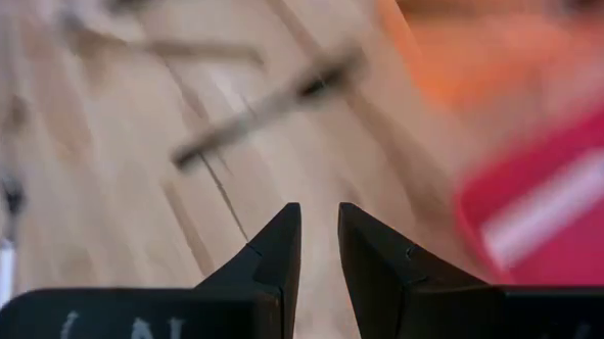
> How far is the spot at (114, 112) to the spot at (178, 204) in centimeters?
~11.8 cm
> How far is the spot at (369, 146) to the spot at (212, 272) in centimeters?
~15.0 cm
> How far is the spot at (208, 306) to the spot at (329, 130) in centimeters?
~22.2 cm
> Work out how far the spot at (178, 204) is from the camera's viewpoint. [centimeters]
~26.9 cm
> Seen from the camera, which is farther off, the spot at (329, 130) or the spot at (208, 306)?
the spot at (329, 130)
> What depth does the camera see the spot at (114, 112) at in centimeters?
~30.7 cm
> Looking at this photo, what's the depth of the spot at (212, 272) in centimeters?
~25.0 cm
